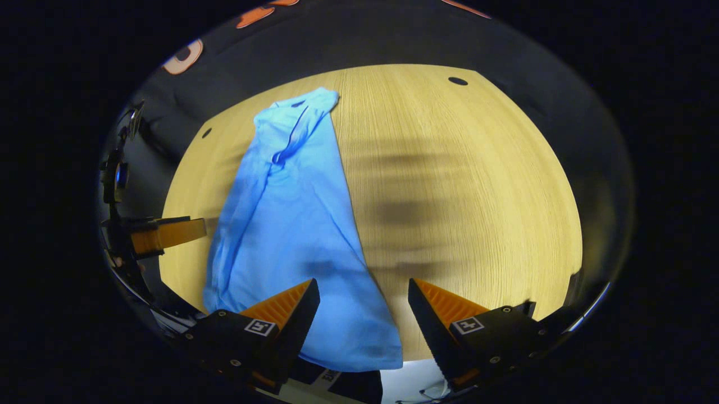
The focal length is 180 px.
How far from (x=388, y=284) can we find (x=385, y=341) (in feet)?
0.26

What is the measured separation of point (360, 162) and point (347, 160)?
0.02 m

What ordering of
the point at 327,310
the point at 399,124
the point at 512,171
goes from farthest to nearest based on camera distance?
the point at 399,124 → the point at 512,171 → the point at 327,310

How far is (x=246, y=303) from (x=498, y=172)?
0.41 m

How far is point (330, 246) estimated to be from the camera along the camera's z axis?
0.643 feet

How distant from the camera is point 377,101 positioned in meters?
0.29

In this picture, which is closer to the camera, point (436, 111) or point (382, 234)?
point (382, 234)

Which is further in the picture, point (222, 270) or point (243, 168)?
point (243, 168)

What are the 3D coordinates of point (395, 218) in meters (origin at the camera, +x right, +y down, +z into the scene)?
(0.040, 0.015, 0.199)

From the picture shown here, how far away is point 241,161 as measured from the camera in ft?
0.90

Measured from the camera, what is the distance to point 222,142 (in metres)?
0.36

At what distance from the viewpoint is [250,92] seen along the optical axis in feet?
1.41

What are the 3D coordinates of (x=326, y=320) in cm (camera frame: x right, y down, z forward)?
(-3.8, 14.4, 16.1)

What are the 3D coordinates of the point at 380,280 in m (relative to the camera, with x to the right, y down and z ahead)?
(0.021, 0.089, 0.176)

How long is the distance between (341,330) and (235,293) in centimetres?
16.4

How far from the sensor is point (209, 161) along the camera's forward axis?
339mm

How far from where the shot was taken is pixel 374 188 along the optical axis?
218mm

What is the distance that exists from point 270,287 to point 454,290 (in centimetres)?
21.6

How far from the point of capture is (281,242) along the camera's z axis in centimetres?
20.6

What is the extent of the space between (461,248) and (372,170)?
0.504 ft

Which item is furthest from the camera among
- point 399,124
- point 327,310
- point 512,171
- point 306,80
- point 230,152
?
point 306,80

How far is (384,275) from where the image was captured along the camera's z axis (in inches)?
6.97

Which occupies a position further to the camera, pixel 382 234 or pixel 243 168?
pixel 243 168
